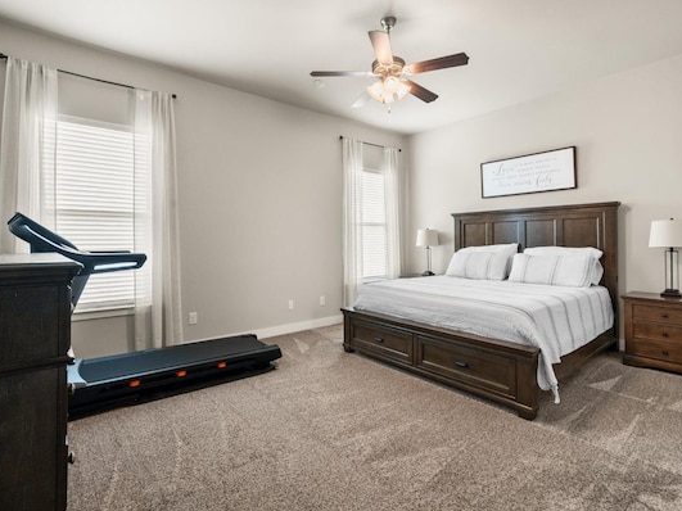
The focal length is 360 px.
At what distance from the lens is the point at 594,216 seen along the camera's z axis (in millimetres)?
3854

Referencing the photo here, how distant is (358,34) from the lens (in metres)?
3.11

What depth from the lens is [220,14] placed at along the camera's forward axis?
2889mm

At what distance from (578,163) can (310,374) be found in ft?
12.4

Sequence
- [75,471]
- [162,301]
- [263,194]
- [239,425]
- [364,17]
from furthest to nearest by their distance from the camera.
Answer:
[263,194], [162,301], [364,17], [239,425], [75,471]

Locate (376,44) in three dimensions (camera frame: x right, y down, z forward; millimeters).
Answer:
(261, -1505, 2559)

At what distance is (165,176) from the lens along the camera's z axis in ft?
12.3

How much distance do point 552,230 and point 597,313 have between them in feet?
3.98

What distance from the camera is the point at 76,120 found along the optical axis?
3.40 m

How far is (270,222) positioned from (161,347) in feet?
6.03

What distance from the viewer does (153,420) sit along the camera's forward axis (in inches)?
99.7

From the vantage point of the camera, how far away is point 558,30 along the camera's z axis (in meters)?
2.95

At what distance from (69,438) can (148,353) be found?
39.4 inches

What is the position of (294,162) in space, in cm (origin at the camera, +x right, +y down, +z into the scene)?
(-60, -123, 481)

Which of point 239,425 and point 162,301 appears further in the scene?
point 162,301

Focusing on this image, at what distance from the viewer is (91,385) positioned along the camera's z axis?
8.58 ft

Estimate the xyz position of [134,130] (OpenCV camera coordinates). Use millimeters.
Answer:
(-2009, -1225, 3656)

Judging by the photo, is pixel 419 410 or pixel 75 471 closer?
pixel 75 471

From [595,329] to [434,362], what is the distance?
1.60m

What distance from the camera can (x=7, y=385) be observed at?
0.93 m

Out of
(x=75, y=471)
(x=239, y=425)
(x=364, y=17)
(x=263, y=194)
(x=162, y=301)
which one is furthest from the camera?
(x=263, y=194)

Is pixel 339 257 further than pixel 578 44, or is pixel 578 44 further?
pixel 339 257

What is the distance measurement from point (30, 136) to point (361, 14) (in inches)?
114
